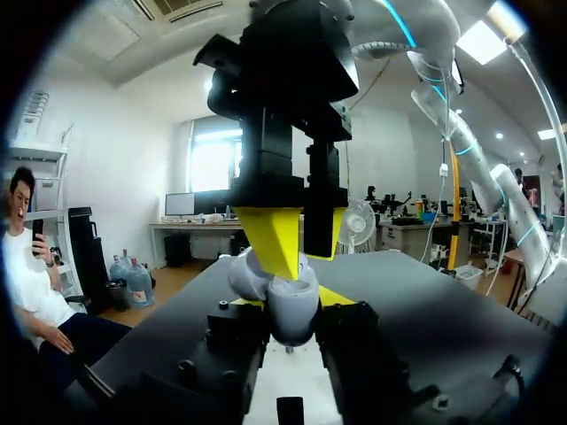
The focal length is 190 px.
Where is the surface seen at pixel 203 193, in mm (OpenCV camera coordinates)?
(-1271, -334, 2453)

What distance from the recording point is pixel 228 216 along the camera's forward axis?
7.842 ft

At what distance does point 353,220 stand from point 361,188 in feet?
6.381

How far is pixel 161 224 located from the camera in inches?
82.18

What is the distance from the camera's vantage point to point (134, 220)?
185.1cm

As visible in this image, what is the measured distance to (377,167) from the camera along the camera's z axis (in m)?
2.746

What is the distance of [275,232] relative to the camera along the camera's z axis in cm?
8.3

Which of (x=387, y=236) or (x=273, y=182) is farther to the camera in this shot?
(x=387, y=236)

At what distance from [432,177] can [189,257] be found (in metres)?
4.513

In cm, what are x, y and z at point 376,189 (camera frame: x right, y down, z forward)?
(137.2, -44.7, 277.3)

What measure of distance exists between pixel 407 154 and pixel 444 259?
2.131m

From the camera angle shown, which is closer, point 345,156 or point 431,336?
point 431,336

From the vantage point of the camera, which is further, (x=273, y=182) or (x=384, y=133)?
(x=384, y=133)

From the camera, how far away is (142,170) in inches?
77.93

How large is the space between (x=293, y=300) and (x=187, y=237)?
127.52 inches

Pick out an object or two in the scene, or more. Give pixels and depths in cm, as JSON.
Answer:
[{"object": "case", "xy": [291, 317], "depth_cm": 8.0}]

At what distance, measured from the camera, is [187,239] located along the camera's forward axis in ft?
9.107

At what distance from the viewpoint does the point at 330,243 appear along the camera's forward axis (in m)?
0.121
